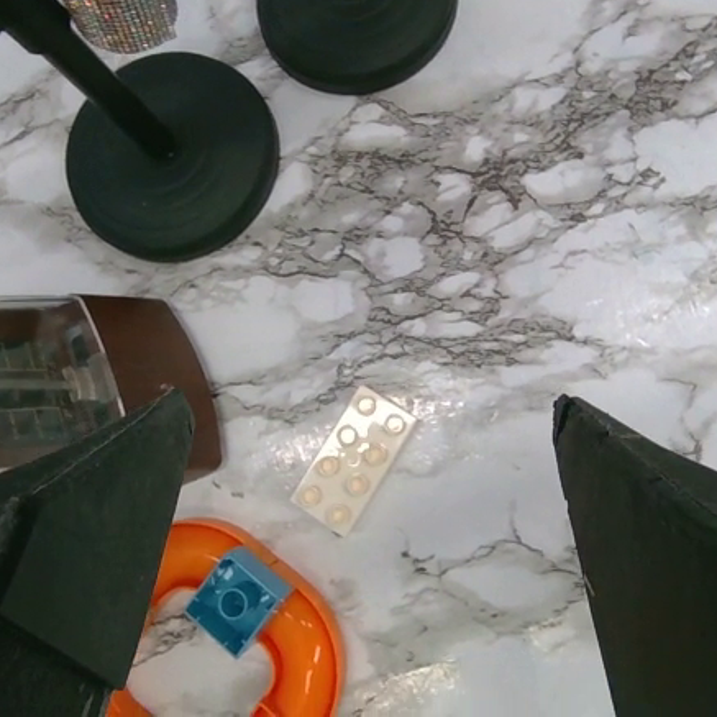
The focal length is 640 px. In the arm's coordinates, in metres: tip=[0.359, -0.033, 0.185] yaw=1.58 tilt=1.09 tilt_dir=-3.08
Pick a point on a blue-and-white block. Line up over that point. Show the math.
Blue-and-white block: at (242, 593)
Going straight down, the gripper lands at: (421, 441)
Offset right in the image ≈ -0.075 m
Offset up in the image ≈ -0.065 m
Image right, in the arm's axes = (cos(yaw), sin(yaw)) = (cos(1.58), sin(1.58)) = (-0.009, 1.000)
Image up, in the arm's axes = (-sin(yaw), cos(yaw)) = (-1.000, -0.009)
Move = offset right * image right + offset up * image up = -0.075 * (-0.009, 1.000) + (-0.065) * (-1.000, -0.009) = (0.066, -0.074) m
Target = tip + move = (0.359, -0.033) + (0.066, -0.074) = (0.425, -0.107) m
Distance to move = sqrt(0.066^2 + (-0.074)^2) = 0.099 m
Lined up before moving (within 0.02 m)? 0.099 >= 0.02, so no
